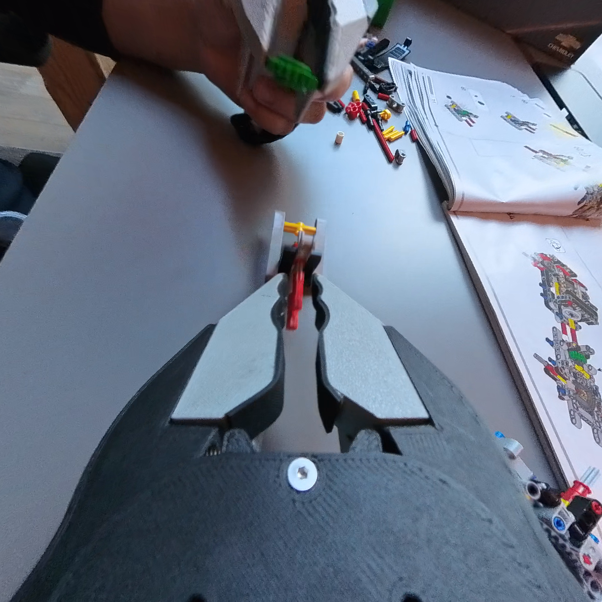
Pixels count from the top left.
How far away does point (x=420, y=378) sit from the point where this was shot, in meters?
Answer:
~0.075 meters
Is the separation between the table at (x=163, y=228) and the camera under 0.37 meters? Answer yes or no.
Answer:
yes
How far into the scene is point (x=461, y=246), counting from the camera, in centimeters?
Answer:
~22.6 centimeters
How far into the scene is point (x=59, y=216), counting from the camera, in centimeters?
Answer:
~17.6 centimeters
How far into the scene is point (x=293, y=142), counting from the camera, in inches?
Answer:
~9.9 inches
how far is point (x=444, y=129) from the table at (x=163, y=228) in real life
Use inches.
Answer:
~12.5 inches
